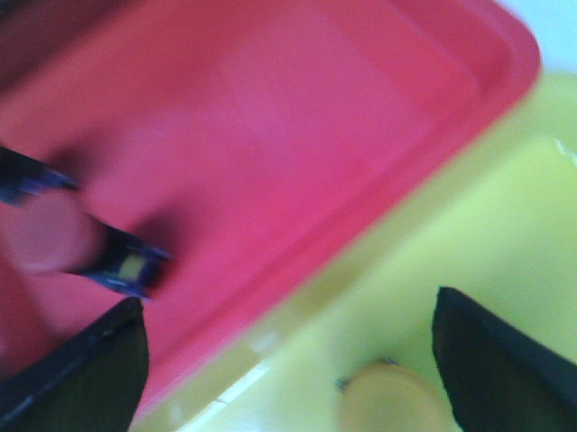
Measured from the fingertips, the red tray near <271, 135> is 17.5 cm away.
